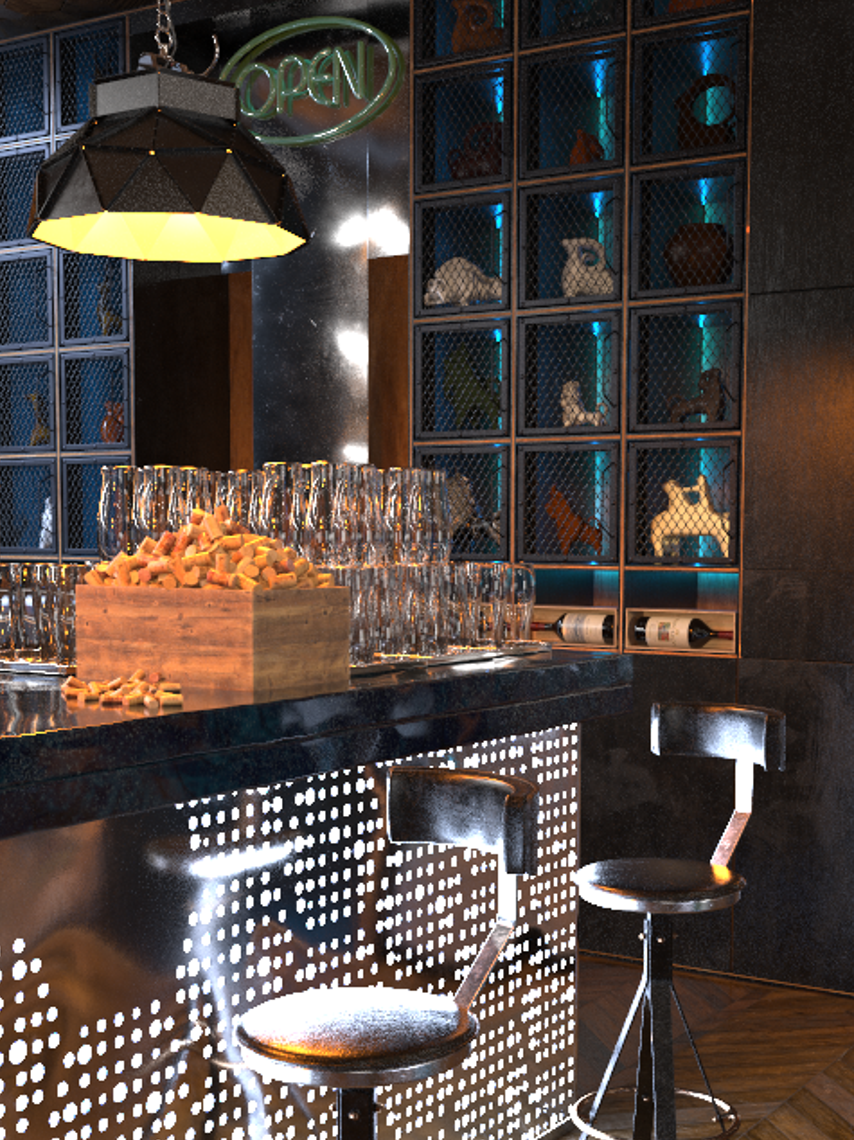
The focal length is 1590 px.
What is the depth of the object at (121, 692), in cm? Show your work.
Edges: (60, 687), (180, 690)
Physical size: about 20.5 cm
Size in the image = sqrt((180 - 60)^2 + (690 - 687)^2) = 120 px
Distance from the camera = focal length * physical size / size in the image = 1590 * 20.5 / 120 = 271.6 cm
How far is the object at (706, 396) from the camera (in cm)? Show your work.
Edges: (669, 408), (724, 408)
Physical size: about 18.4 cm
Size in the image = 724 - 669 = 55 px
Distance from the camera = focal length * physical size / size in the image = 1590 * 18.4 / 55 = 531.9 cm
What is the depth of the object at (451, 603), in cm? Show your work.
Edges: (452, 563), (458, 653)
Physical size: about 20.0 cm
Size in the image = sqrt((458 - 452)^2 + (653 - 563)^2) = 90 px
Distance from the camera = focal length * physical size / size in the image = 1590 * 20.0 / 90 = 353.3 cm
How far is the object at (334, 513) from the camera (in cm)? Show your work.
Edges: (329, 462), (329, 566)
Physical size: about 21.1 cm
Size in the image = 566 - 462 = 104 px
Distance from the camera = focal length * physical size / size in the image = 1590 * 21.1 / 104 = 322.6 cm
